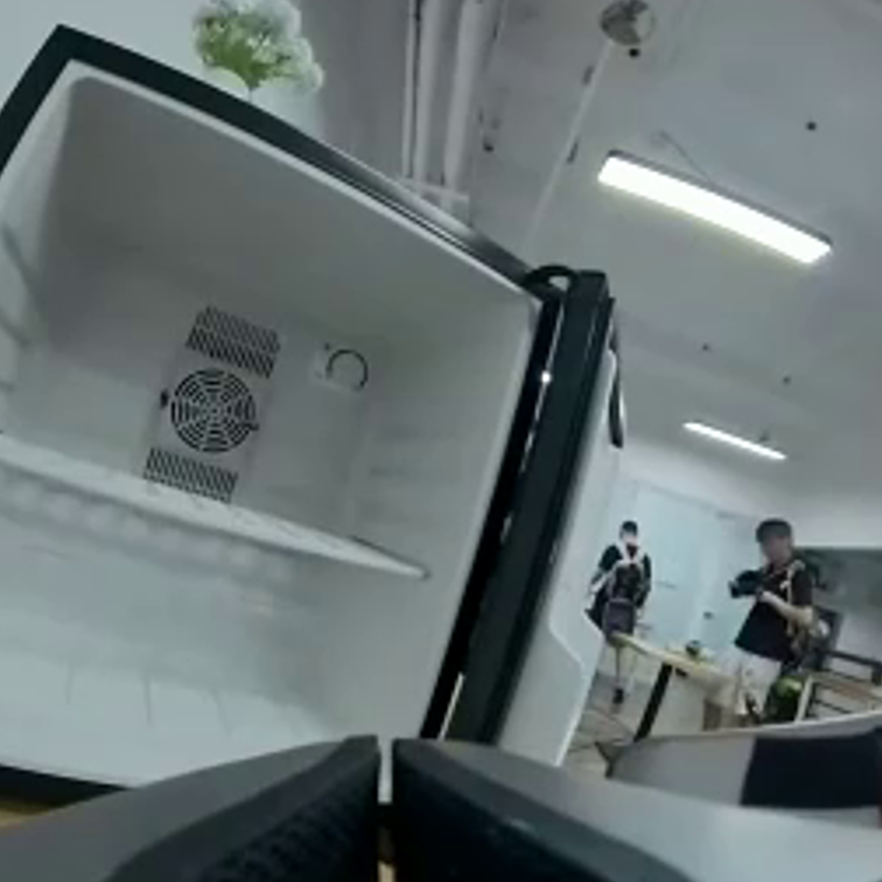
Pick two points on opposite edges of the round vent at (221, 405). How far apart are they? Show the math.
True size ≈ 8.3 cm
Endpoints: (175, 428), (250, 391)
Apparent size = √((250 − 175)² + (428 − 391)²) = 84 px
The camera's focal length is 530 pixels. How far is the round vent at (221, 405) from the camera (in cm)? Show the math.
Distance from the camera = focal length × true size / apparent size = 530 × 8.3 / 84 = 52.4 cm
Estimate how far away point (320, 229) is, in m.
0.380
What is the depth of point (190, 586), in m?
0.504
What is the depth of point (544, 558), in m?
0.376
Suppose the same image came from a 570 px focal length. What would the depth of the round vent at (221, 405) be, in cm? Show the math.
Distance from the camera = focal length × true size / apparent size = 570 × 8.3 / 84 = 56.3 cm
